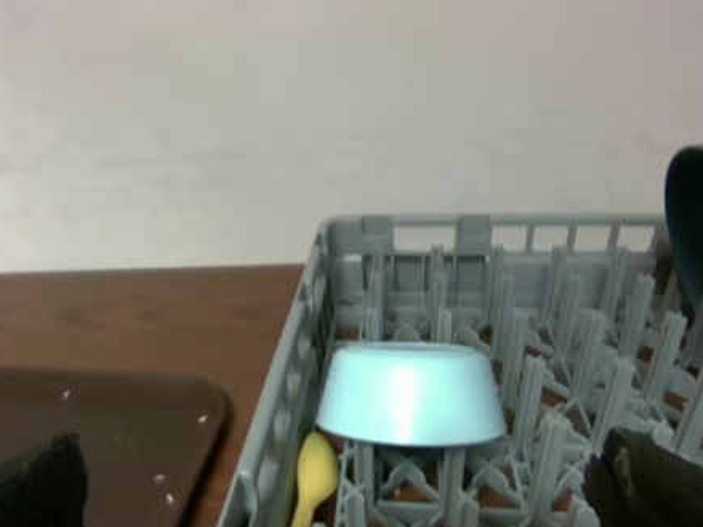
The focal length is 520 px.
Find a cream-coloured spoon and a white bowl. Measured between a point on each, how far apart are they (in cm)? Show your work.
Cream-coloured spoon: pixel (316, 458), depth ~ 33.5 cm
White bowl: pixel (409, 393), depth ~ 28.3 cm
Gap across the image ~ 7.4 cm
Depth gap = 33.5 - 28.3 = 5.2 cm
Straight-line distance = sqrt(gap across the image**2 + depth gap**2) = sqrt(7.4**2 + 5.2**2) = 9.0 cm
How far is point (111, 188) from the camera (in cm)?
61.3
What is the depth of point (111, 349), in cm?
51.6
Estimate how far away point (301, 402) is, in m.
0.359
